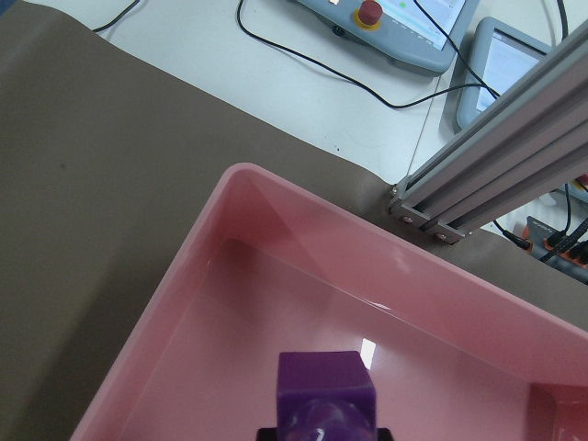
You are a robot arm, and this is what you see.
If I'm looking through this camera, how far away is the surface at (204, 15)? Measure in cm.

About 53.7 centimetres.

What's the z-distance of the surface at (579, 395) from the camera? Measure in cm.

I'd estimate 32.7 centimetres.

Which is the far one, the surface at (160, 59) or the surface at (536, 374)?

The farther one is the surface at (160, 59).

